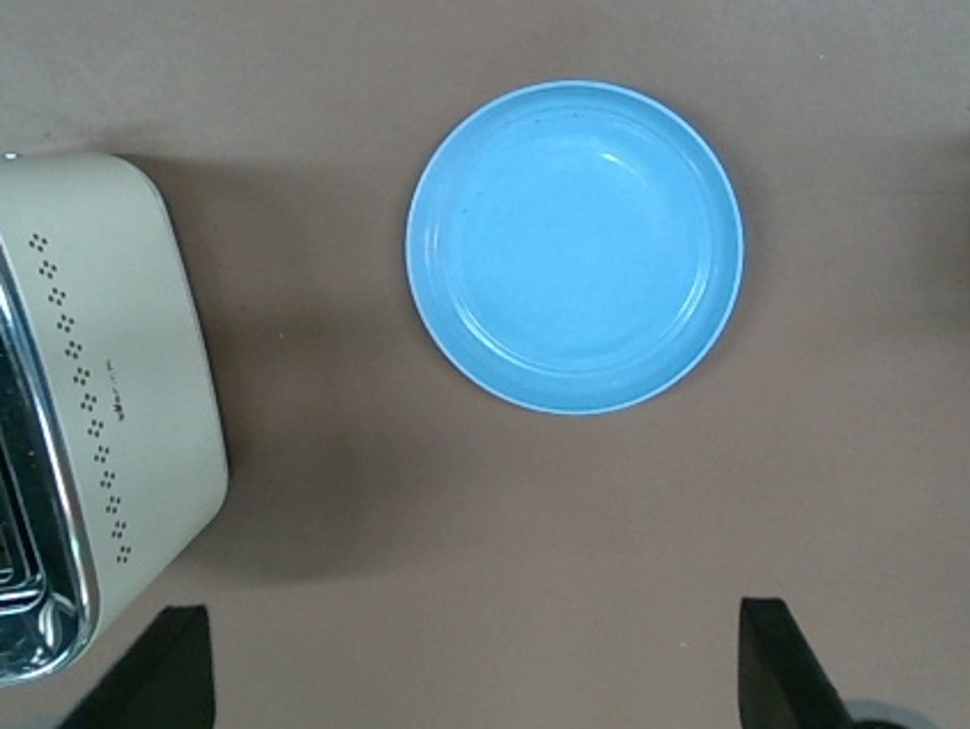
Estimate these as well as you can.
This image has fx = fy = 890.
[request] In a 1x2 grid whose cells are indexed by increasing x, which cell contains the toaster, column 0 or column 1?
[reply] Column 0
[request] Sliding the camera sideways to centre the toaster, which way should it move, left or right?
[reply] Left
